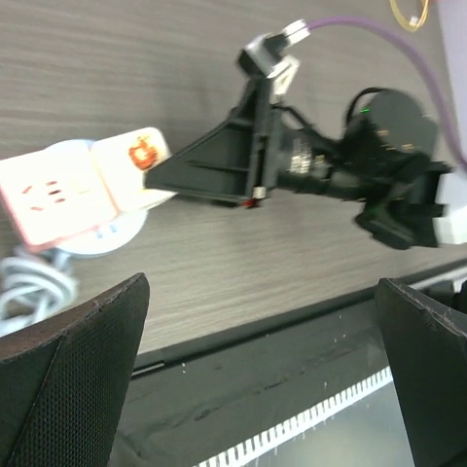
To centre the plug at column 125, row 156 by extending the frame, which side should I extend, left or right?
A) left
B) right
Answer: A
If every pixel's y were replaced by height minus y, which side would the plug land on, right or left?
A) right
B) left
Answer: B
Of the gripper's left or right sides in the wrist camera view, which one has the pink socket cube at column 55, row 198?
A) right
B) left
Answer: B
